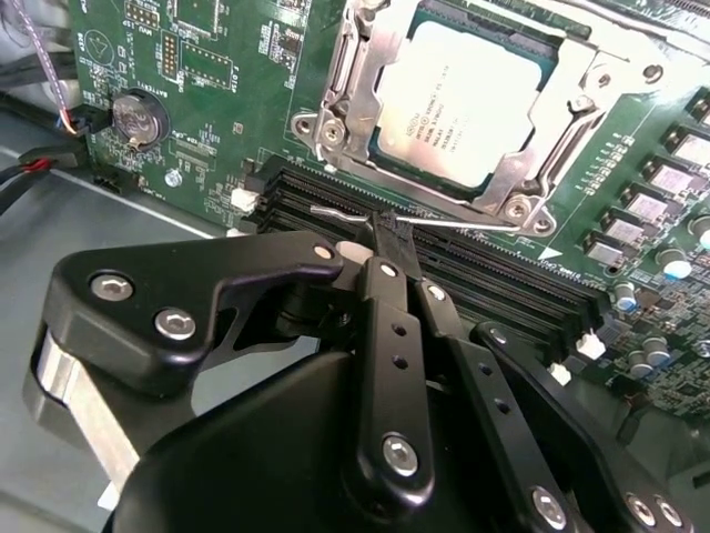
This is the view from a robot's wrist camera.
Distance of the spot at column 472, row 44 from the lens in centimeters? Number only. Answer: 12.3
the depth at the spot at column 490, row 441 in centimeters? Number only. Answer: 7.6
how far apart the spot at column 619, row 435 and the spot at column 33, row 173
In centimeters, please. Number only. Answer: 26.0
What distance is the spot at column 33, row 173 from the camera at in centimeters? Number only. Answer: 18.0
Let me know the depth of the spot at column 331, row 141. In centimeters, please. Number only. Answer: 15.4
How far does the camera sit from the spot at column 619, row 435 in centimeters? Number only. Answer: 17.3
